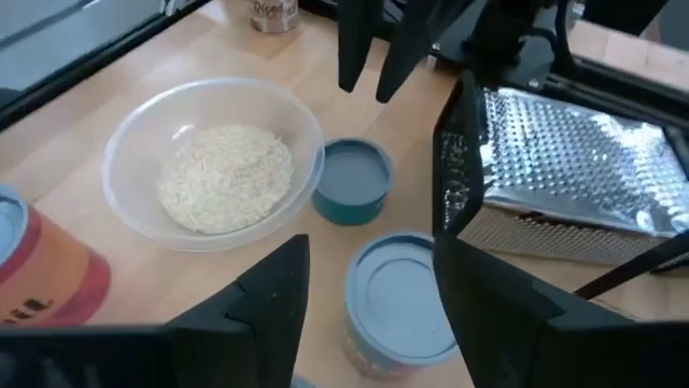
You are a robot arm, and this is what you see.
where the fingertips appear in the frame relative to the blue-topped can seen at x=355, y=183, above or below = below
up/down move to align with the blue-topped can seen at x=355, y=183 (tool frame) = down: 3 centimeters
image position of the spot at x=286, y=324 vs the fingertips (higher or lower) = lower
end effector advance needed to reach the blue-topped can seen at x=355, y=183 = 16 centimeters
